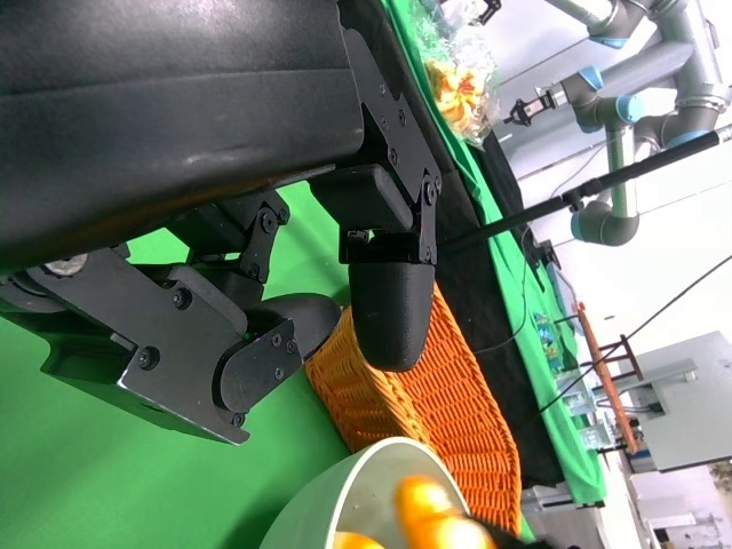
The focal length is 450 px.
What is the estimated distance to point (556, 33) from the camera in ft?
5.58

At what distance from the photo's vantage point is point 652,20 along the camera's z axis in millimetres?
1406

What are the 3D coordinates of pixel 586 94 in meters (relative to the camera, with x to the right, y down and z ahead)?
(0.631, -0.540, 1.321)

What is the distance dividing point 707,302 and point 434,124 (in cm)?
174.4

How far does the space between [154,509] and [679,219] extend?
2187 mm

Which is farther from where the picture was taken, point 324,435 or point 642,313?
point 642,313

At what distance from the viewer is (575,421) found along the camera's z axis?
1038 millimetres

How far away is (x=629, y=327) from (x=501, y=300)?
4.693ft

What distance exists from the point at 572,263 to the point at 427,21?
4.947 ft

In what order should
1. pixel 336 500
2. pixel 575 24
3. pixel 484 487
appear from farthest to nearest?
pixel 575 24, pixel 484 487, pixel 336 500

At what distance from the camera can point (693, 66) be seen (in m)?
1.41

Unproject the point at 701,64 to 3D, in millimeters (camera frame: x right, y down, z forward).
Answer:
(1036, -668, 1399)

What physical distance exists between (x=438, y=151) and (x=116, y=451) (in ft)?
2.37

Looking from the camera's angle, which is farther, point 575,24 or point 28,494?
point 575,24

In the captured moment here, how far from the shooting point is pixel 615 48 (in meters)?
1.45

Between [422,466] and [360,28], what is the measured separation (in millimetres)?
721

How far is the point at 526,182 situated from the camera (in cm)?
194.1

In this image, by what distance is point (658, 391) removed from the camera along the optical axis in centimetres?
146.6

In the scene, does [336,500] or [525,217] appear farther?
[525,217]

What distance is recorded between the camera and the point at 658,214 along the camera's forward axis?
1.89 m

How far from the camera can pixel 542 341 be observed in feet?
3.44

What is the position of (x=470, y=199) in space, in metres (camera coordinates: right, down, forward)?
(0.198, -0.157, 0.922)

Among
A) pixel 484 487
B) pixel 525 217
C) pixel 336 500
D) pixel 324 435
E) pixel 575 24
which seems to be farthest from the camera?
pixel 575 24
